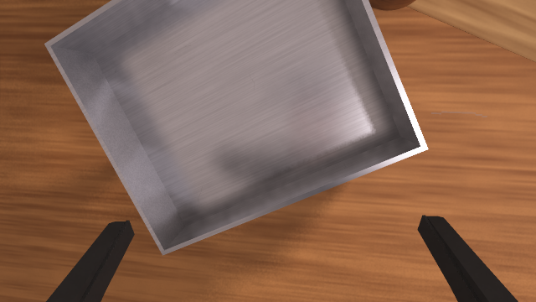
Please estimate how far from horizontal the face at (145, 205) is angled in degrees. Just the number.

89

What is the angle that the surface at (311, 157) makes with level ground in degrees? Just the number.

0

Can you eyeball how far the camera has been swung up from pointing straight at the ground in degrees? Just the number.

14

